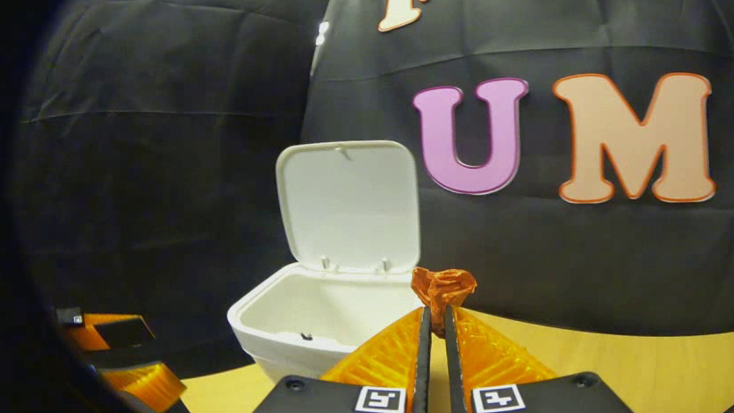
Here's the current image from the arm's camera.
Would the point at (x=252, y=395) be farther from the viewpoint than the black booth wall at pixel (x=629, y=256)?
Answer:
Nope.
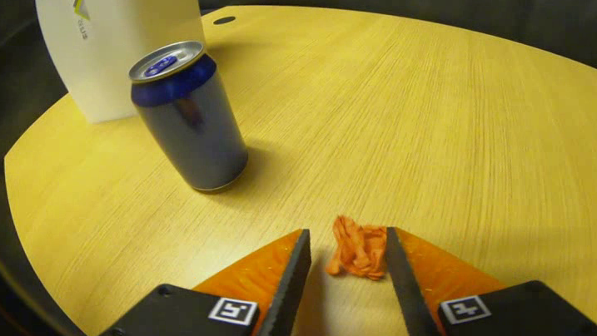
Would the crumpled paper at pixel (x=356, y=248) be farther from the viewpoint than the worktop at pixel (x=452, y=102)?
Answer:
Nope.
